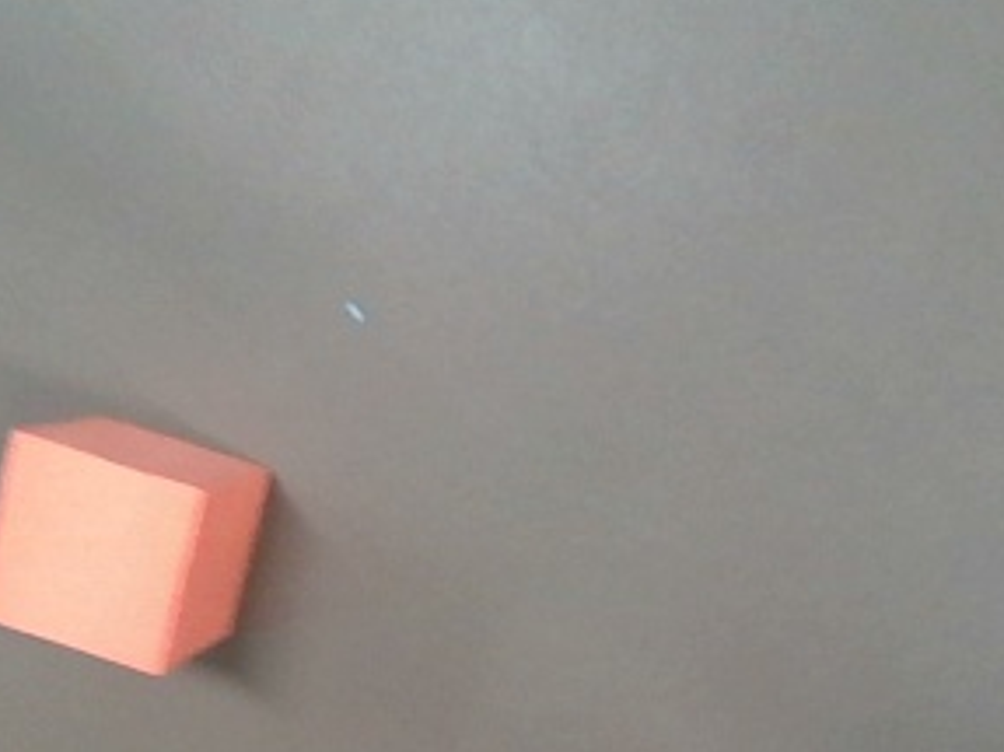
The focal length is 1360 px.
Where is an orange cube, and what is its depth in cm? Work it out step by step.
Pixel: (117, 547)
Opposite edges: (88, 650), (149, 431)
Apparent size = sqrt((149 - 88)**2 + (650 - 431)**2) = 227 px
True size ~ 7.4 cm
Distance from the camera = focal length * true size / apparent size = 1360 * 7.4 / 227 = 44.3 cm
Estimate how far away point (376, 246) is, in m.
0.436
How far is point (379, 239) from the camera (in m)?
0.435
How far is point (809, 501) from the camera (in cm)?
42.4
